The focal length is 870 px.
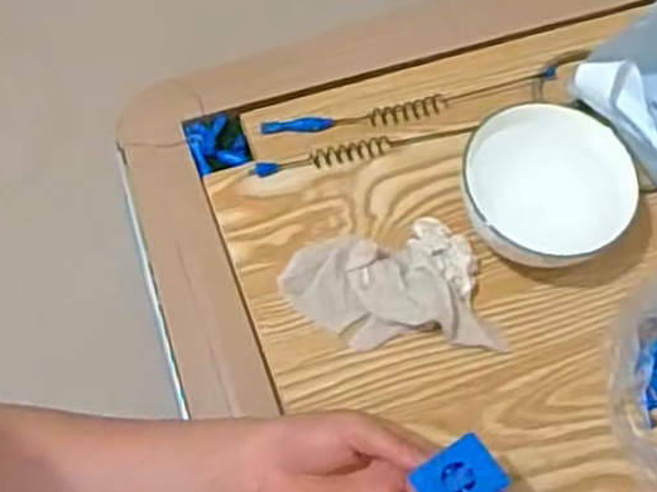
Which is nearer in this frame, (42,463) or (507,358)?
(42,463)

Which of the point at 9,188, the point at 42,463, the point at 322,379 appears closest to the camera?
the point at 42,463

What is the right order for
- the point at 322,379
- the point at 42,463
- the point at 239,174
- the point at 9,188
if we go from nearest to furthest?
1. the point at 42,463
2. the point at 322,379
3. the point at 239,174
4. the point at 9,188

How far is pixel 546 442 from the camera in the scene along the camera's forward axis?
555mm

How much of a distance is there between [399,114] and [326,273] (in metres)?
0.140

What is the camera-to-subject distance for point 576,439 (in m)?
0.555

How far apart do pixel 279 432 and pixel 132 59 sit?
4.469ft

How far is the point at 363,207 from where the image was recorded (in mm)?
622

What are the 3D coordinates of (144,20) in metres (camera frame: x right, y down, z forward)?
(-0.373, -0.457, 1.769)

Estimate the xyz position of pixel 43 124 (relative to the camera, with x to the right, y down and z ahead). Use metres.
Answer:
(-0.546, -0.234, 1.655)

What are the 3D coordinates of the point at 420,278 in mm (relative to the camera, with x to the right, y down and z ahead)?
(59, 21, 566)

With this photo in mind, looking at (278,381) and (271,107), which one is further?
(271,107)

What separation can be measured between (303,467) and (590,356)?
0.213m

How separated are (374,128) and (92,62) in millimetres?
1219

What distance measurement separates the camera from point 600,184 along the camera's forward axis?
1.845 ft

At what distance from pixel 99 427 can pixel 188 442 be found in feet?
0.175

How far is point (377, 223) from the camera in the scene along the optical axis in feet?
2.025

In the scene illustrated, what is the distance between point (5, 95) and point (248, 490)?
1.399 meters

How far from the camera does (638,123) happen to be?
0.638 m

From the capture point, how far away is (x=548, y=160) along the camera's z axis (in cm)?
57.6

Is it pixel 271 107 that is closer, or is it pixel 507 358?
pixel 507 358

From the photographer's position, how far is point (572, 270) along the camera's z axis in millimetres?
608

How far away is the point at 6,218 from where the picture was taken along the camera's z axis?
62.62 inches
